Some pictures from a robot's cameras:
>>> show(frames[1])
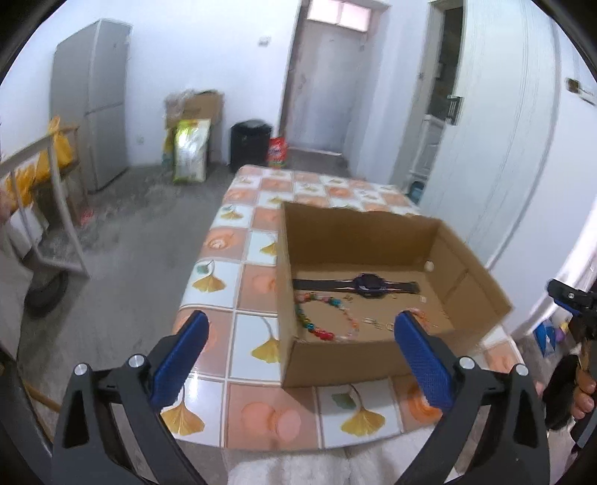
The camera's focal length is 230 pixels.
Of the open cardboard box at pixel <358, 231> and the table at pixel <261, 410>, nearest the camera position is the table.
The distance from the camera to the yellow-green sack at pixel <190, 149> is 1477 mm.
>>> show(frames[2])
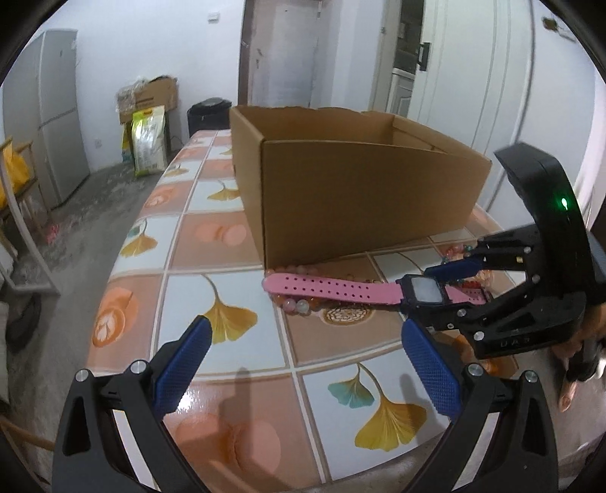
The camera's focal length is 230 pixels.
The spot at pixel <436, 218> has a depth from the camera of 235 mm.
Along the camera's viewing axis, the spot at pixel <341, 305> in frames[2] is 200 mm out.
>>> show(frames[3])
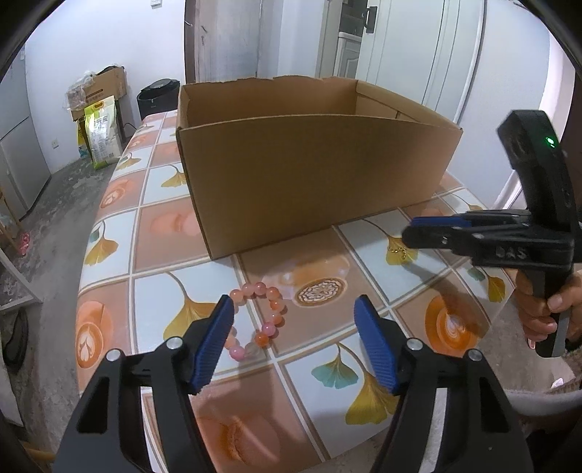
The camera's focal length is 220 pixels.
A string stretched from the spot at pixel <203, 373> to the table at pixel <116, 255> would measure 177 mm.
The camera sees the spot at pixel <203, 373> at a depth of 68 mm.
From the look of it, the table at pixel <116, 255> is 171 mm from the camera.
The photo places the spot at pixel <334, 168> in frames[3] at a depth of 161 mm.
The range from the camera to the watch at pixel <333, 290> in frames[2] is 192 mm.
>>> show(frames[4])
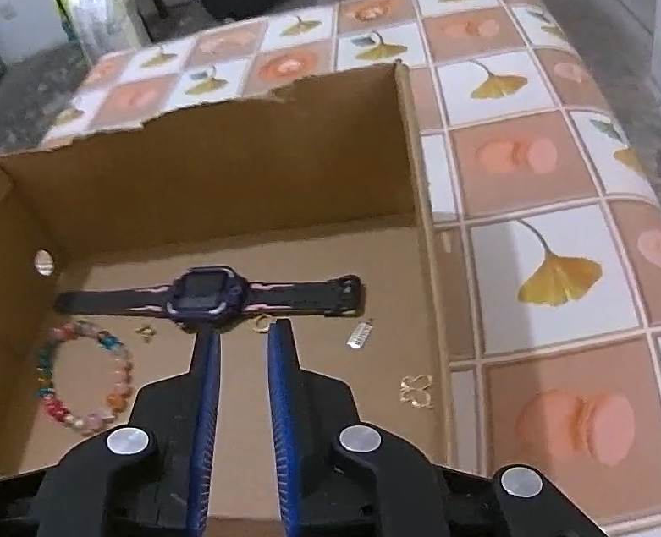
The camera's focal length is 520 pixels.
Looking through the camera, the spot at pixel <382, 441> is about 79 mm away.
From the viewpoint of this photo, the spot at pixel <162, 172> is 300 mm away.
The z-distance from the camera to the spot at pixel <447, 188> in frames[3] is 300 mm.
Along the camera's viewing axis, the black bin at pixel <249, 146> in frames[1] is 1699 mm out.
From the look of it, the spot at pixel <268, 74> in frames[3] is 1961 mm from the camera.
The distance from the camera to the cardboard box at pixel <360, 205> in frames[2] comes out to 193 mm.
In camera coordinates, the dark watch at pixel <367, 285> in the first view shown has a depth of 358 mm.
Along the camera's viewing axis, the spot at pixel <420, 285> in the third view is 181 mm out.
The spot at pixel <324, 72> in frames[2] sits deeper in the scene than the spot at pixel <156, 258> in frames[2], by 1800 mm.
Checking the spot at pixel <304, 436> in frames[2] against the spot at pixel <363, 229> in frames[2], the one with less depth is the spot at pixel <304, 436> in frames[2].
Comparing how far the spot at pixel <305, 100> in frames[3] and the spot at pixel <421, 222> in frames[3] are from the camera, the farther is the spot at pixel <305, 100> in frames[3].
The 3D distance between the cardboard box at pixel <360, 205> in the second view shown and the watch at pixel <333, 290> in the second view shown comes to 76 mm.
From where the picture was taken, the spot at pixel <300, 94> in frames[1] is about 2490 mm away.
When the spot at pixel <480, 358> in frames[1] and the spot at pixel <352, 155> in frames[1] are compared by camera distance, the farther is the spot at pixel <352, 155> in frames[1].
